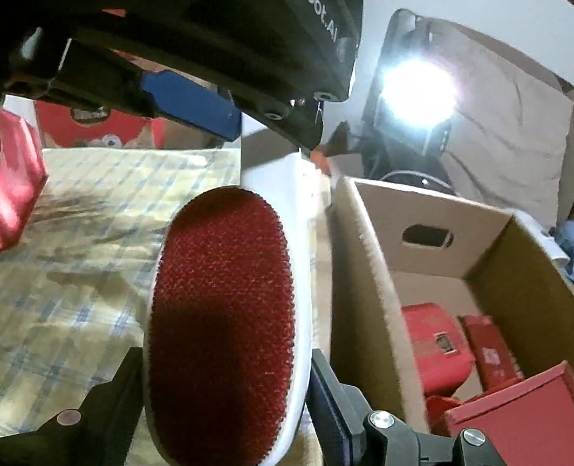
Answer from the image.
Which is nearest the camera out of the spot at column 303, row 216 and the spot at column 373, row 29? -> The spot at column 303, row 216.
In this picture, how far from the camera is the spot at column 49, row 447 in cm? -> About 4.9 centimeters.
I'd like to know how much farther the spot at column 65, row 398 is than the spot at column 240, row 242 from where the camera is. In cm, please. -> About 2.5 centimeters.
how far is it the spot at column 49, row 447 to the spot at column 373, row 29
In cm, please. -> About 120.8 centimeters.
